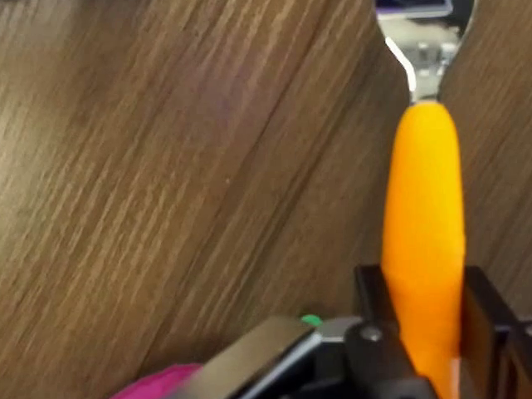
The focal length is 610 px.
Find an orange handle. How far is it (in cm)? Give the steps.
Pixel: (426, 215)
Opposite edges: (381, 256), (465, 260)
Size in pixels = sqrt((465 - 381)^2 + (260 - 256)^2) = 84 px
Actual size ≈ 2.2 cm
Distance = focal length * actual size / size in pixels = 610 * 2.2 / 84 = 16.0 cm
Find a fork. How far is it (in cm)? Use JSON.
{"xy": [424, 173], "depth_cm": 16.3}
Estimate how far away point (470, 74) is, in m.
0.22
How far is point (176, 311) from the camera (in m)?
0.23
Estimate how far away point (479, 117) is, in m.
0.23
